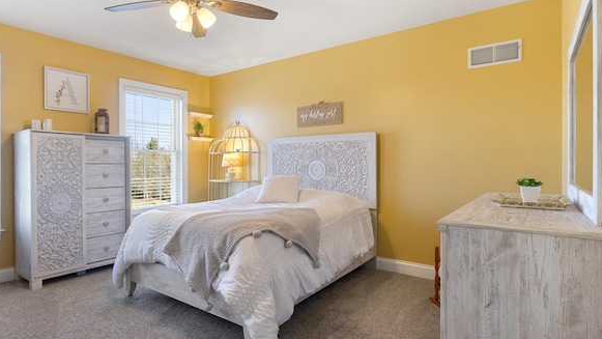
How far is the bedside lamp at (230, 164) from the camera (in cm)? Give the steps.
Opposite edges: (231, 152), (231, 180)
Actual span ≈ 39.2 cm
Span in the image = 180 - 152 = 28 px
Focal length ≈ 340 px
Distance from the camera = focal length · actual span / span in the image = 340 · 39.2 / 28 = 476.0 cm
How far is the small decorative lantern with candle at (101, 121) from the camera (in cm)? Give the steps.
Opposite edges: (101, 108), (101, 133)
Actual span ≈ 29.6 cm
Span in the image = 133 - 108 = 25 px
Distance from the camera = focal length · actual span / span in the image = 340 · 29.6 / 25 = 402.6 cm
